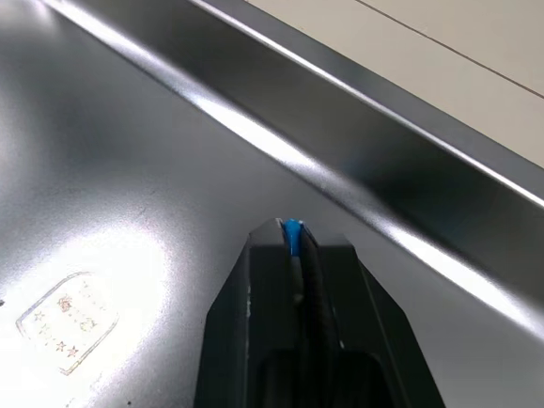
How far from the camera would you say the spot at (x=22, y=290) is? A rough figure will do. 9 cm
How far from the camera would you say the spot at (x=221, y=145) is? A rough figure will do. 12 cm
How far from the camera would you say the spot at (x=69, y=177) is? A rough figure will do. 11 cm
